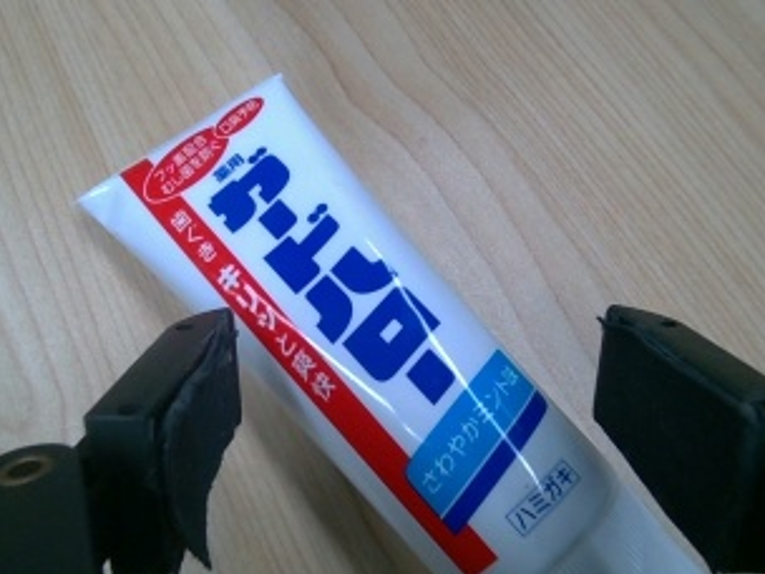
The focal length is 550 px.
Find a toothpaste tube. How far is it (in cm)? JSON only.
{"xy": [343, 328], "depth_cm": 10.7}
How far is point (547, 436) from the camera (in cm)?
9.8
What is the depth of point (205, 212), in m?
0.12
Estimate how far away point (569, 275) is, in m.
0.15
